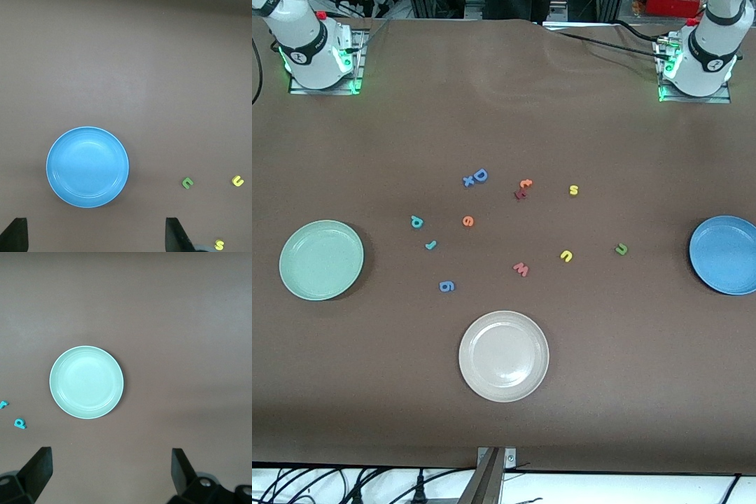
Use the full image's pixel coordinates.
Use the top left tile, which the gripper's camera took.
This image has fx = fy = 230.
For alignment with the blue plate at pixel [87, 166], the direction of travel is left.
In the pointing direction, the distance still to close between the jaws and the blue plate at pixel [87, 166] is 41 cm.
